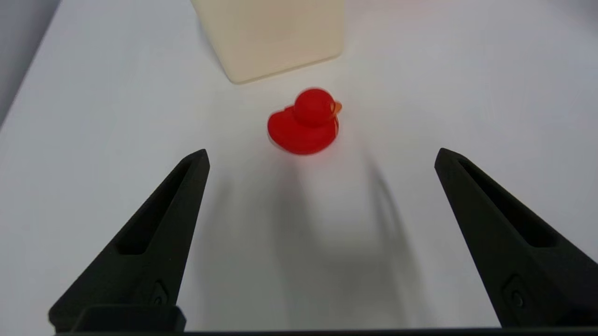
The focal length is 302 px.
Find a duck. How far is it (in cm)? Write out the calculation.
Pixel: (306, 122)
Opposite edges: (278, 146), (338, 101)
Size in pixels = sqrt((338 - 278)^2 + (146 - 101)^2) = 75 px
Actual size: about 5.3 cm
Depth = focal length * actual size / size in pixels = 302 * 5.3 / 75 = 21.3 cm
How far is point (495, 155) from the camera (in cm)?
20.1
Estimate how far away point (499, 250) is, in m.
0.082
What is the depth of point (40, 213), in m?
0.241
